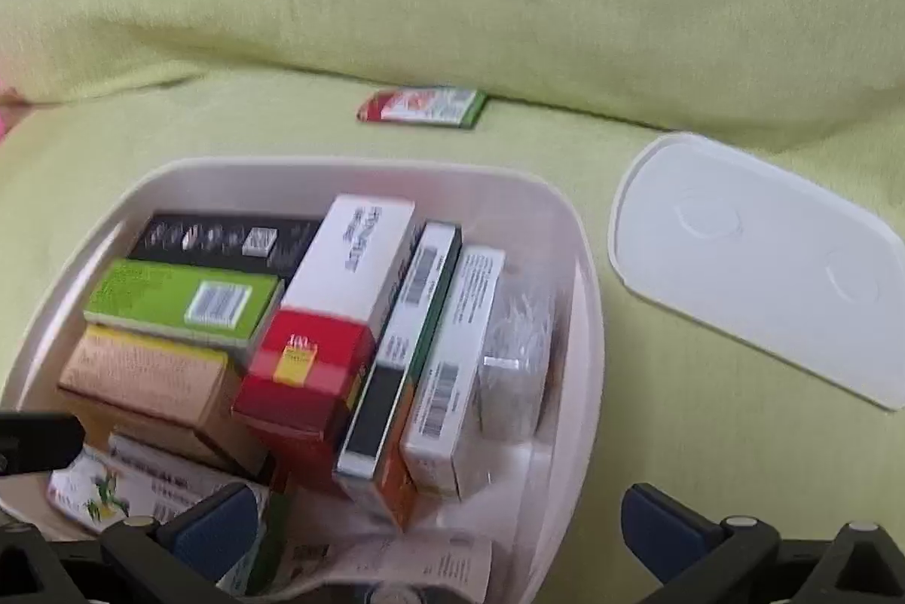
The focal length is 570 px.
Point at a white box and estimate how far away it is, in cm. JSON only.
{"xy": [444, 452], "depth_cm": 24.3}
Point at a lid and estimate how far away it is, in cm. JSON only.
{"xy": [716, 234], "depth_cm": 39.6}
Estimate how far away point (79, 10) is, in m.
0.569
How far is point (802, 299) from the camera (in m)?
0.358
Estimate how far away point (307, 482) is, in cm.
28.7
